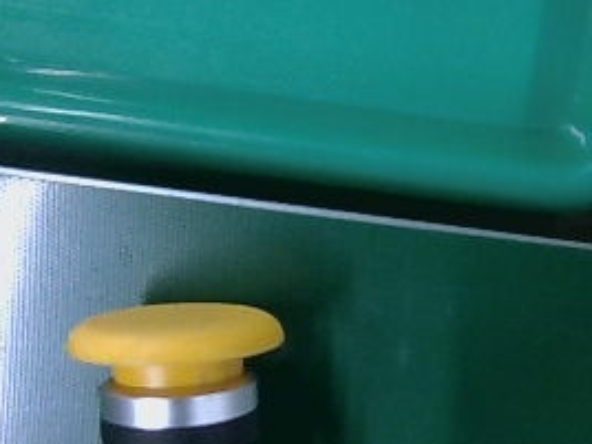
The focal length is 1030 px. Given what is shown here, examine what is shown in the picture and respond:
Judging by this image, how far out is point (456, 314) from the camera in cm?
20.2

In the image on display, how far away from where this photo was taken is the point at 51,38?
0.932 ft

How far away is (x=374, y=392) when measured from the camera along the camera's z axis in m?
0.205

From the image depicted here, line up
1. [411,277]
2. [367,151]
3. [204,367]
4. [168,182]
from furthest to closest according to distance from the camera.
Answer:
[168,182] > [367,151] > [411,277] > [204,367]

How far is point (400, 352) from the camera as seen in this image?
0.670ft

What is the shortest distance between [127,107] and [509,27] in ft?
0.324

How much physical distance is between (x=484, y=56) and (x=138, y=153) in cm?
9.2

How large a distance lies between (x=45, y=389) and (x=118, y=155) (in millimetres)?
69

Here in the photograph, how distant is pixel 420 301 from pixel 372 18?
97 millimetres

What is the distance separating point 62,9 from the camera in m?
0.283

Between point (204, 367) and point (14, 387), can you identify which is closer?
point (204, 367)

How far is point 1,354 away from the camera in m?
0.216

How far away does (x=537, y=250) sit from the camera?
200 mm

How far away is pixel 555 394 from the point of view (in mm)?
200

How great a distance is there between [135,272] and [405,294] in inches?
2.13

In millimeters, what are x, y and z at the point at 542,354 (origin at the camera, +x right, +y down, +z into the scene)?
(49, 26, 200)

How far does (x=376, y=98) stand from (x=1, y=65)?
0.098 meters

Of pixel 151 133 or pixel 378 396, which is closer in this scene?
pixel 378 396

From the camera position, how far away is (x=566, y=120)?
263 millimetres

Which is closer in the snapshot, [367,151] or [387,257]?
[387,257]

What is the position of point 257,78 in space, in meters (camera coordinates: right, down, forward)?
(-0.010, -0.037, 0.277)

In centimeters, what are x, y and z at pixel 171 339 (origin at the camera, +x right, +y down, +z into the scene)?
(-2.1, 2.0, 17.7)

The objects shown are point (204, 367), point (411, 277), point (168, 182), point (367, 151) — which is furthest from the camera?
point (168, 182)
